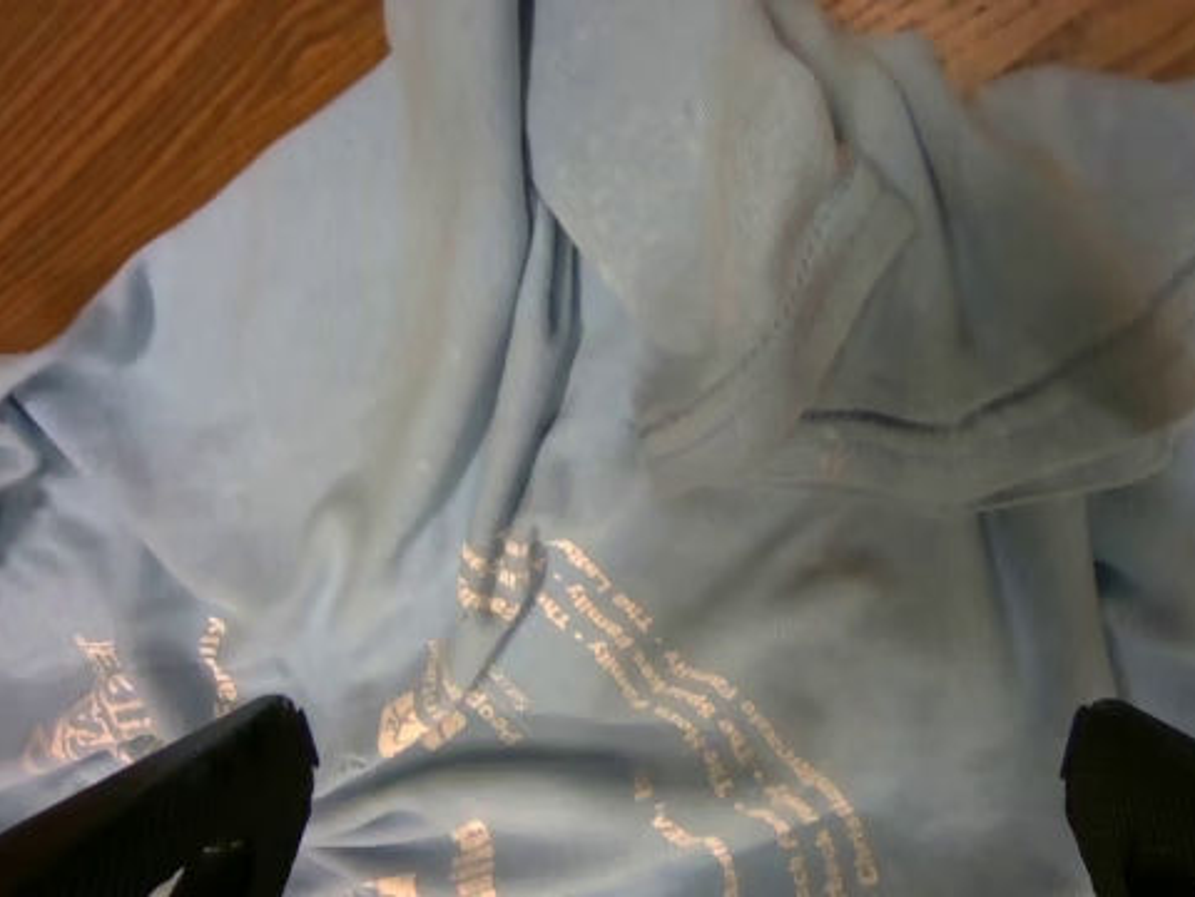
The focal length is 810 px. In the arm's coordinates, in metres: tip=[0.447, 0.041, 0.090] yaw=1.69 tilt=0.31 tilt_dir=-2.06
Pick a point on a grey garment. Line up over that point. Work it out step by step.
Grey garment: pixel (720, 414)
Going straight down, the gripper lands at: (796, 499)
Gap right in the picture ≈ -0.018 m
Gap up in the picture ≈ 0.018 m
Picture right, in the arm's axes = (cos(yaw), sin(yaw)) = (cos(1.69), sin(1.69)) = (-0.119, 0.993)
Picture up, in the arm's axes = (-sin(yaw), cos(yaw)) = (-0.993, -0.119)
Move = gap right × picture right + gap up × picture up = -0.018 × (-0.119, 0.993) + 0.018 × (-0.993, -0.119) = (-0.016, -0.020) m
Goal = tip + move = (0.447, 0.041) + (-0.016, -0.020) = (0.431, 0.021) m
Length of the move = √((-0.016)² + (-0.020)²) = 0.026 m
Lined up before moving (within 0.02 m)? 0.026 ≥ 0.02, so no
